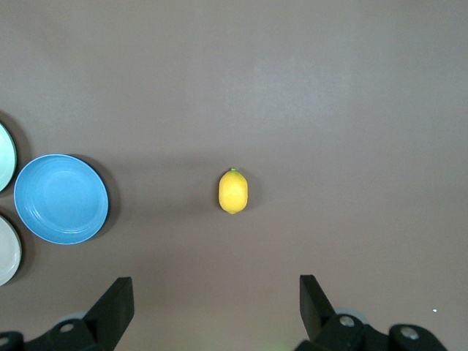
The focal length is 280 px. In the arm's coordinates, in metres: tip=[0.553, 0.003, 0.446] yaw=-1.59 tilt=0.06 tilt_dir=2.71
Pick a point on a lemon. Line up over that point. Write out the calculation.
Lemon: pixel (232, 183)
Spot straight below the gripper: (233, 169)
Error right in the picture ≈ -0.002 m
Error up in the picture ≈ -0.023 m
Picture right, in the arm's axes = (cos(yaw), sin(yaw)) = (cos(-1.59), sin(-1.59)) = (-0.019, -1.000)
Picture up, in the arm's axes = (-sin(yaw), cos(yaw)) = (1.000, -0.019)
Move = error right × picture right + error up × picture up = -0.002 × (-0.019, -1.000) + (-0.023) × (1.000, -0.019) = (-0.023, 0.002) m
Target = tip + move = (0.553, 0.003) + (-0.023, 0.002) = (0.530, 0.005) m
Distance to move = √((-0.023)² + 0.002²) = 0.023 m
Already lined up (within 0.02 m)? 0.023 ≥ 0.02, so no
